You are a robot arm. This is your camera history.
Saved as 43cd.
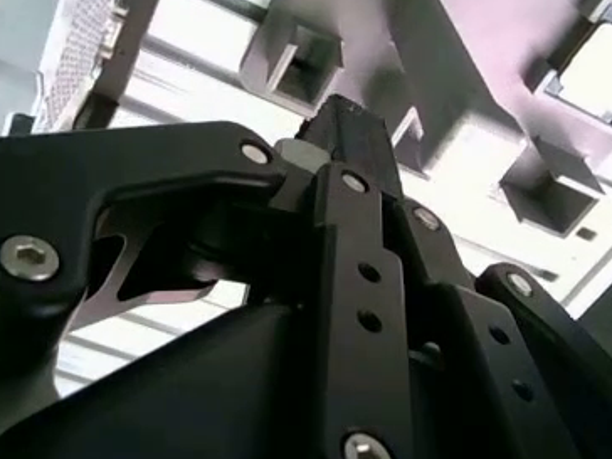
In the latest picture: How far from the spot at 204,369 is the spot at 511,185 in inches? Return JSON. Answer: {"answer_in": 14.1}
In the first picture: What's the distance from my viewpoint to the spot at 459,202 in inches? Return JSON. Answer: {"answer_in": 16.5}
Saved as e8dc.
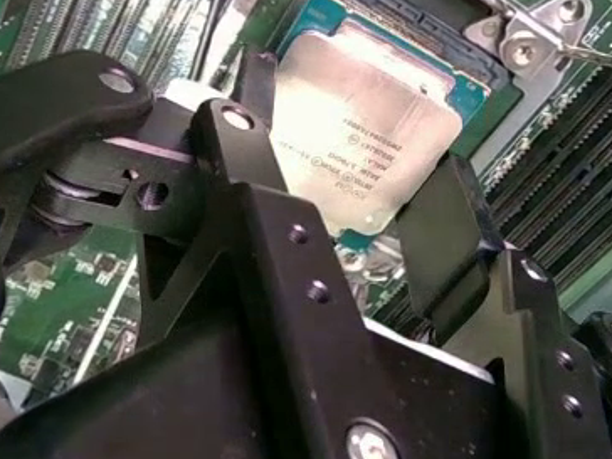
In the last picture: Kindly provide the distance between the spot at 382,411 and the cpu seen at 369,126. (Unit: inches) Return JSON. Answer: {"answer_in": 3.5}
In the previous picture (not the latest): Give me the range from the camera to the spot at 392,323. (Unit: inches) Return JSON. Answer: {"answer_in": 3.5}
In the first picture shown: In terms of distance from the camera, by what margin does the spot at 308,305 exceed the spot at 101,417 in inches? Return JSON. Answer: {"answer_in": 1.0}
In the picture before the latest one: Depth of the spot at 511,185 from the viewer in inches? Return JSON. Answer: {"answer_in": 16.0}
